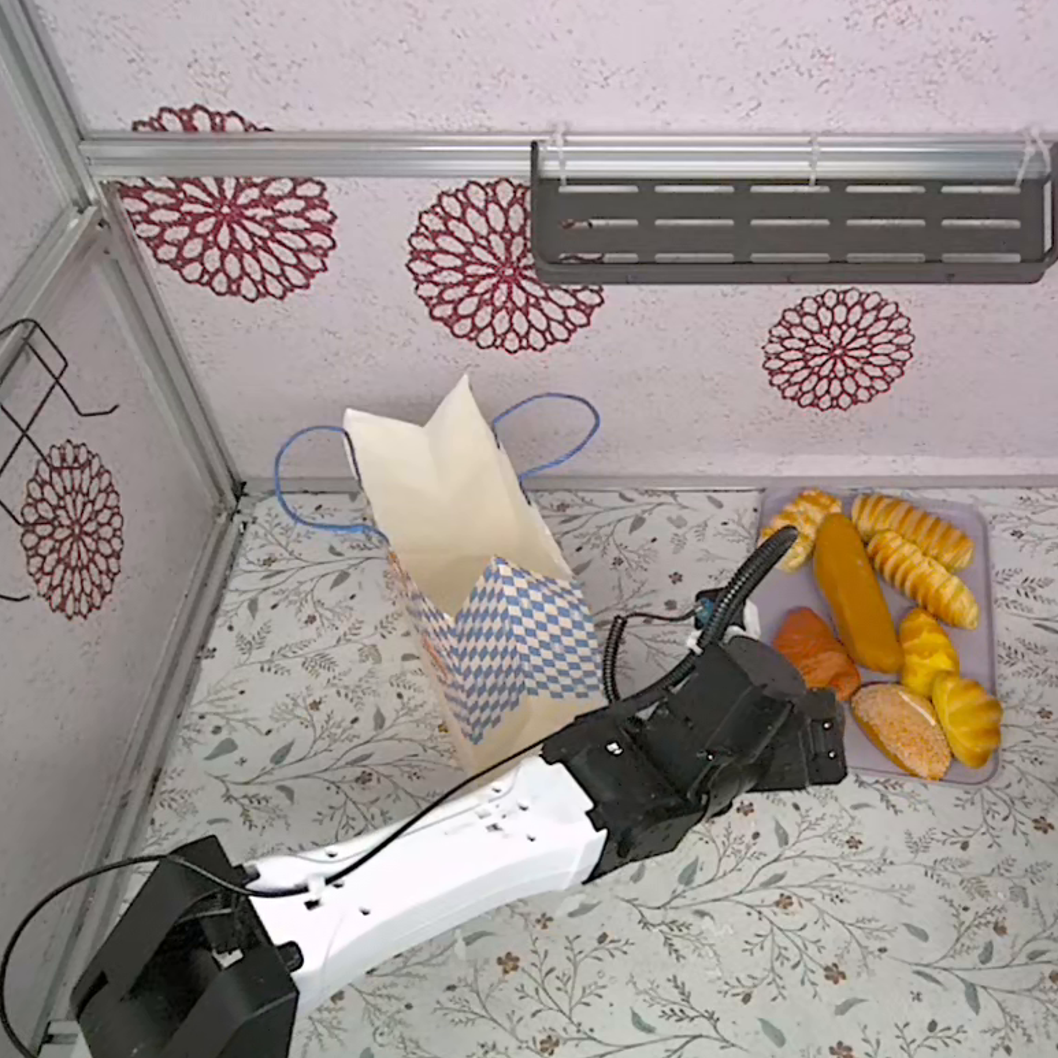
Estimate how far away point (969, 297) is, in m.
1.099
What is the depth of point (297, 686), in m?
1.057
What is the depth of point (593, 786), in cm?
56.4
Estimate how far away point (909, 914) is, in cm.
90.3
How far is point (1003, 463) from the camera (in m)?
1.278
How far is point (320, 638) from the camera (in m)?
1.098
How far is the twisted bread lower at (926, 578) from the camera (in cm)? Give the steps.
Edge pixels: (871, 534), (981, 622)
Real span ≈ 14.8 cm
Span in pixels = √((981 - 871)² + (622 - 534)²) = 141 px
Focal length ≈ 1020 px
Distance from the camera = focal length × real span / span in pixels = 1020 × 14.8 / 141 = 107.1 cm
